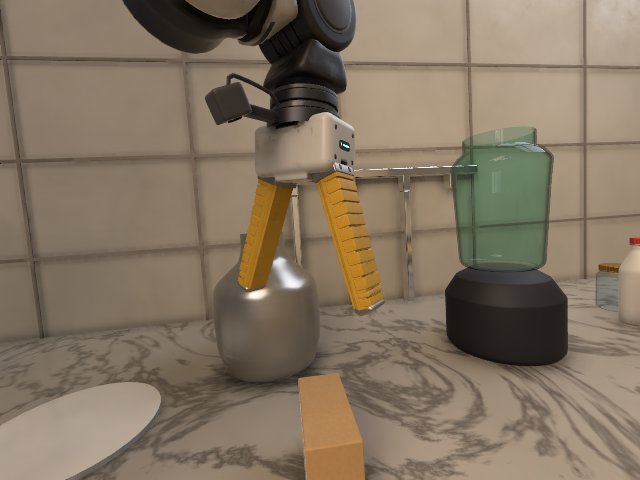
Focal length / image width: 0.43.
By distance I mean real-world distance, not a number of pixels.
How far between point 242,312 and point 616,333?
34.30 inches

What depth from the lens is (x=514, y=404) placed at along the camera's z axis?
1.535ft

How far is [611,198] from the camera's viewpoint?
120.9 centimetres

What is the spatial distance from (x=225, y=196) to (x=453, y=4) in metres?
1.076

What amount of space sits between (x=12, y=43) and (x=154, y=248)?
0.719 m

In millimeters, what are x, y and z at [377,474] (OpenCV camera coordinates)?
(71, 288, 357)

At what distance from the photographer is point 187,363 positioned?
26.88 inches

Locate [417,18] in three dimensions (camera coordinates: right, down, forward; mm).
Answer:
(349, -793, 1041)

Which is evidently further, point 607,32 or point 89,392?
point 607,32

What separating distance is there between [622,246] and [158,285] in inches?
72.43

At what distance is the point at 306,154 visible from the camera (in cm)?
24.3

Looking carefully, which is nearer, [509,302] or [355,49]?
[509,302]

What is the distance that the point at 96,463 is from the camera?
1.287 ft

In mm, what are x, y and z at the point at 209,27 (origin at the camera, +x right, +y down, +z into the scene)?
(-78, -149, 204)

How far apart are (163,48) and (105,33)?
0.555 ft

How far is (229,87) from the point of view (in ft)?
0.677

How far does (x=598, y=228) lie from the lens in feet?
3.965

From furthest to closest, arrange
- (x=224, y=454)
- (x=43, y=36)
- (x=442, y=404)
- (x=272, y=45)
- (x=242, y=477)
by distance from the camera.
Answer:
1. (x=43, y=36)
2. (x=442, y=404)
3. (x=224, y=454)
4. (x=242, y=477)
5. (x=272, y=45)

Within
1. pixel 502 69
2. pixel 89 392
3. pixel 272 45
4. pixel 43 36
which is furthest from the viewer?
pixel 502 69

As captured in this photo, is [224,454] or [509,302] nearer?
[224,454]

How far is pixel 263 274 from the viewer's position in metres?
0.318

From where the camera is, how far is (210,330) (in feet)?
2.921

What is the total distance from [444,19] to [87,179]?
1339mm
